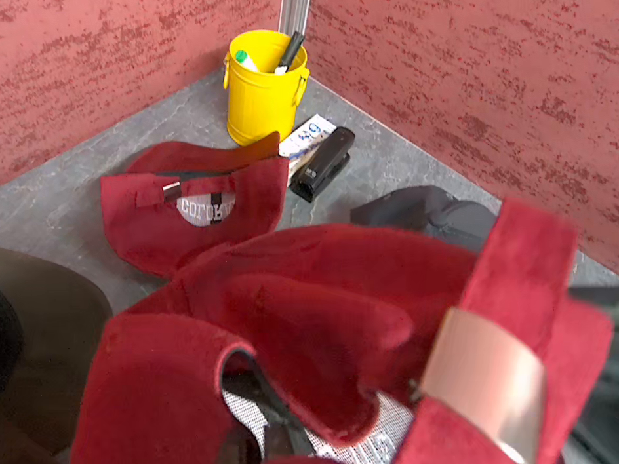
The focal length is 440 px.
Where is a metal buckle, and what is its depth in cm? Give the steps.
Location: (483, 372)
Edges: (468, 421), (527, 346)
Size in the image = √((527 − 468)² + (421 − 346)²) = 95 px
Actual size ≈ 1.8 cm
Distance = focal length × actual size / size in the image = 440 × 1.8 / 95 = 8.3 cm
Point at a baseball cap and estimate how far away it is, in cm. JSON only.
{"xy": [195, 197], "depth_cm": 51.9}
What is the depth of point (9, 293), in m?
0.36
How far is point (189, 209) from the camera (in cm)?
51.6
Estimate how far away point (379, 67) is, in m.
0.70
